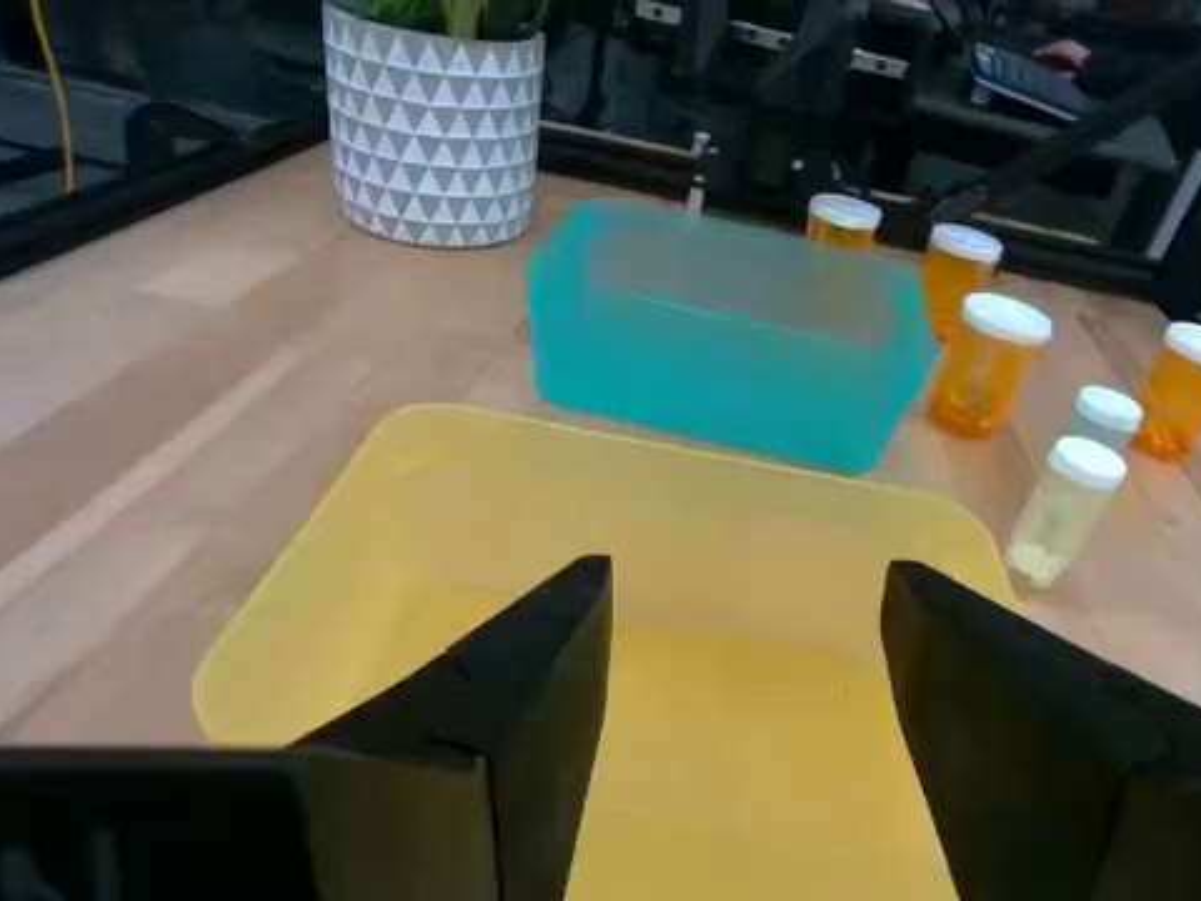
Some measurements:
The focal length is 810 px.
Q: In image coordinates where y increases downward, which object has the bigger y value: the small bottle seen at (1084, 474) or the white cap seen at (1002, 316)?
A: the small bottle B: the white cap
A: A
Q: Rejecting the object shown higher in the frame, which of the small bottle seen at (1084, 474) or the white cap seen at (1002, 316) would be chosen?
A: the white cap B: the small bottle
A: B
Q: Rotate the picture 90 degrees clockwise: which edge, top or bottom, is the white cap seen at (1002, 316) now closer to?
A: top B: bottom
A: B
